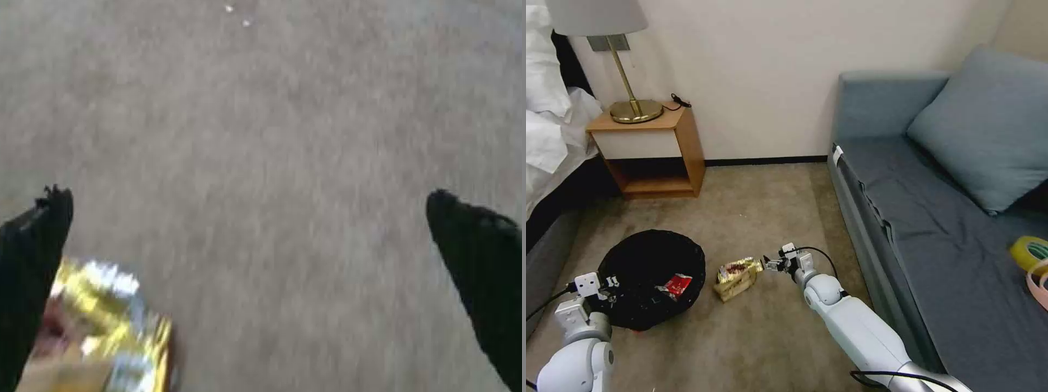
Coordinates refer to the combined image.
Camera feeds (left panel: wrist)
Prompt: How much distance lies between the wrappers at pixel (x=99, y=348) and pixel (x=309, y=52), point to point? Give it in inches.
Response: 12.3 in.

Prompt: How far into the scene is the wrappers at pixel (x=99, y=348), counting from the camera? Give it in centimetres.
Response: 25.9 cm.

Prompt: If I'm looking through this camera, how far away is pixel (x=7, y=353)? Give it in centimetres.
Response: 8.8 cm.

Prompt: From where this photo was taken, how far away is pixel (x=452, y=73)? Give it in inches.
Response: 18.0 in.

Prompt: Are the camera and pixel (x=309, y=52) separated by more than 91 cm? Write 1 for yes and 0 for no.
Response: 0

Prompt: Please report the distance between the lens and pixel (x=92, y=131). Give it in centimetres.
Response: 38.6 cm.

